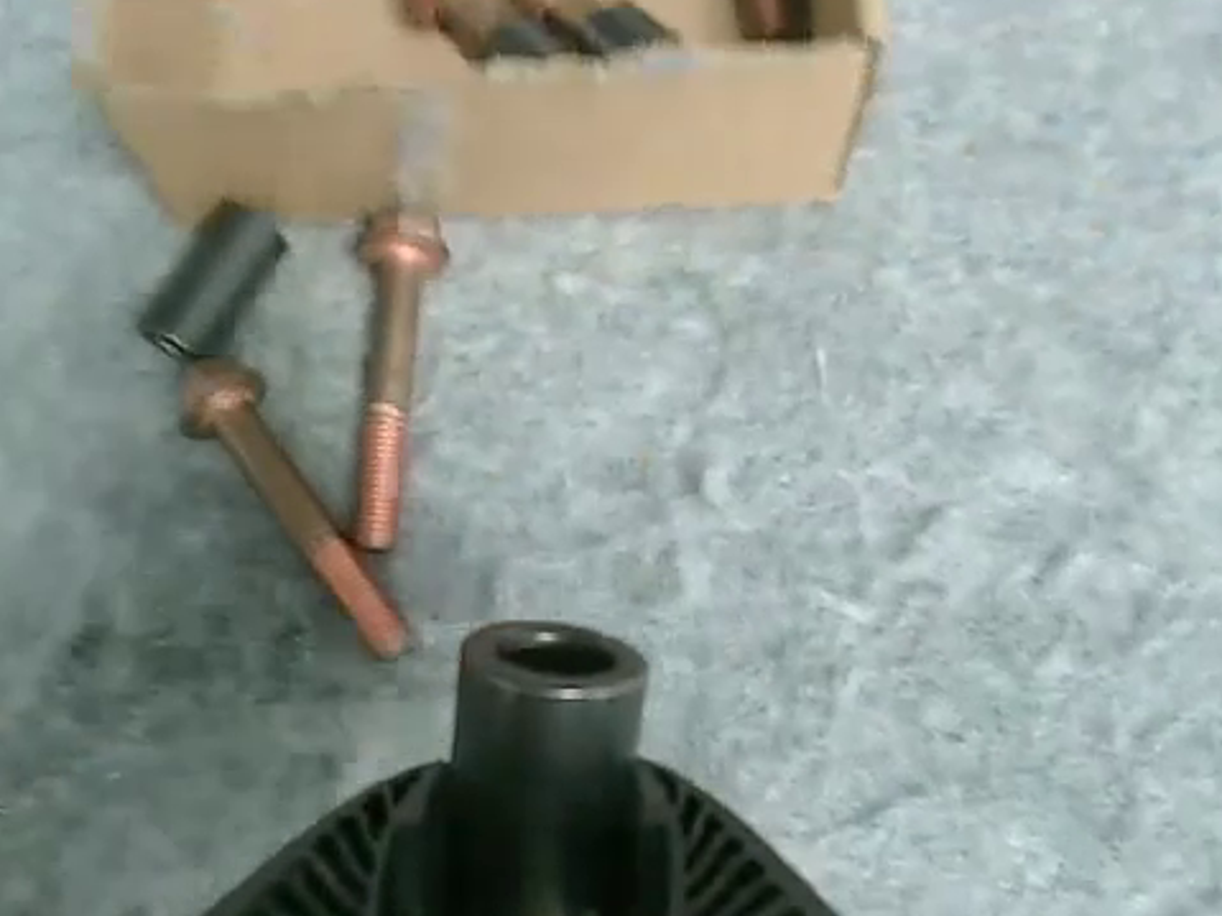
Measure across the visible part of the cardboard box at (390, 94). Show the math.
True size ≈ 14.8 cm
Edges: (93, 94), (866, 94)
Size in the image = 866 − 93 = 773 px
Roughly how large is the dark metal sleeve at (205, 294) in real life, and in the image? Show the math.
True size ≈ 3.6 cm
Edges: (171, 353), (256, 210)
Size in the image = √((256 − 171)² + (353 − 210)²) = 166 px
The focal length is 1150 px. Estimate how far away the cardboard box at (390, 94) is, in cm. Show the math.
Distance = focal length × true size / size in the image = 1150 × 14.8 / 773 = 22.0 cm
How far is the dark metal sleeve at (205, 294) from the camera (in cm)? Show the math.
Distance = focal length × true size / size in the image = 1150 × 3.6 / 166 = 24.9 cm
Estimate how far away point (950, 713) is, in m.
0.226
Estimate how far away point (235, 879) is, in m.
0.224
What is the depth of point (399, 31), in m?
0.277
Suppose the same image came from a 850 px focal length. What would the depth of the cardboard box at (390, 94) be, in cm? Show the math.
Distance = focal length × true size / size in the image = 850 × 14.8 / 773 = 16.3 cm
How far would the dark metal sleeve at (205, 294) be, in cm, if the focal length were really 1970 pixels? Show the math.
Distance = focal length × true size / size in the image = 1970 × 3.6 / 166 = 42.7 cm
